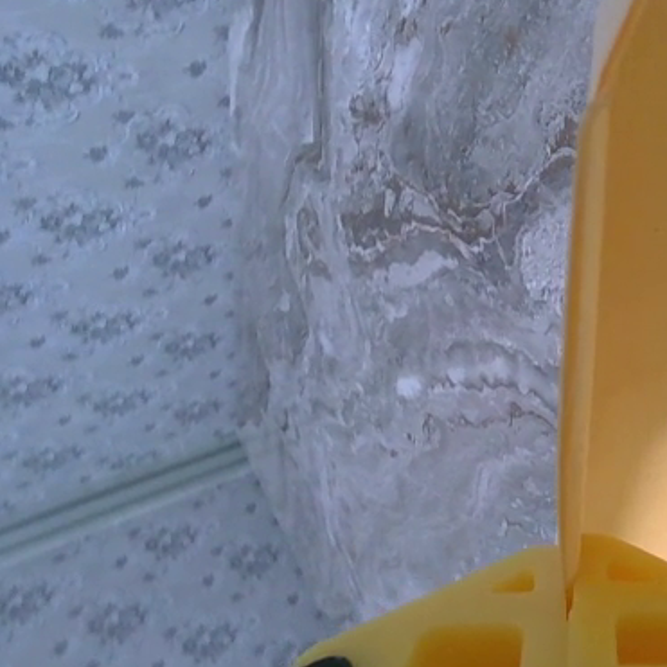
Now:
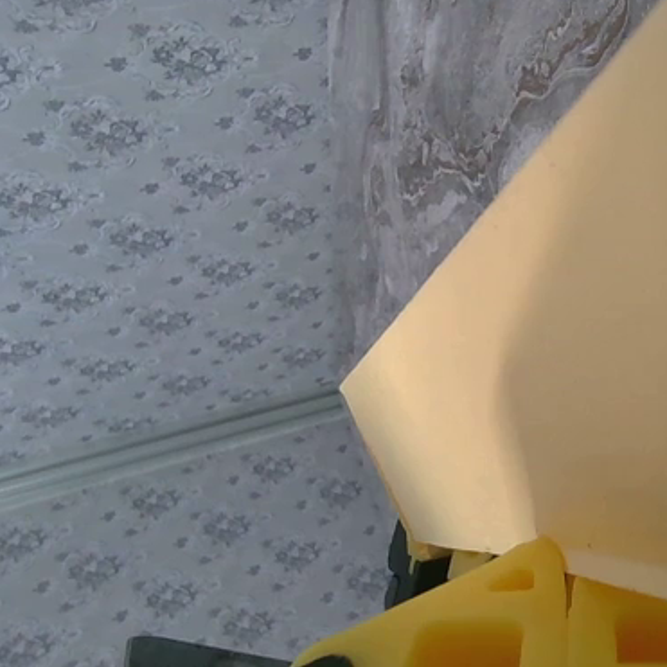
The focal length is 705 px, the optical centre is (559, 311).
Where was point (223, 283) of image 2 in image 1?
[99, 339]
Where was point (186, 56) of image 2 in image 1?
[42, 74]
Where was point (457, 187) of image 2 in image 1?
[442, 249]
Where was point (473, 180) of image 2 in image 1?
[471, 244]
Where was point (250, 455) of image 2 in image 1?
[140, 530]
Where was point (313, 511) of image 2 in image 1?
[223, 586]
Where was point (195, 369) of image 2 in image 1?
[64, 440]
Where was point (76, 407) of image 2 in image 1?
out of view
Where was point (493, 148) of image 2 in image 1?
[507, 210]
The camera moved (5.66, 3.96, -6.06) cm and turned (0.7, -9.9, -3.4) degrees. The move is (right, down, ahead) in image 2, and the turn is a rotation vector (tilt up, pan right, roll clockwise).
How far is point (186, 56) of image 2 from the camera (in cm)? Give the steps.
Same point in image 1: (42, 74)
Lens distortion: too large to triangulate
Depth by eye ≈ 51.4 cm
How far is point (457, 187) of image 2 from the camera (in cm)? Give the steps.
Same point in image 1: (442, 249)
Lens distortion: small
With the camera's turn undone = (442, 249) rotated by (-0.7, 9.9, 3.4) degrees = (568, 255)
Disparity in x = 568 - 457 = 111 px
Pixels from centre = 568 - 559 = 9 px
Depth = (focal length · move right - pixels from centre · move ahead) / disparity = (705 · 5.66 - 9 · (-6.06)) / 111 = (3990.3 - (-54.54)) / 111 = 4044.84 / 111 = 36.4 cm
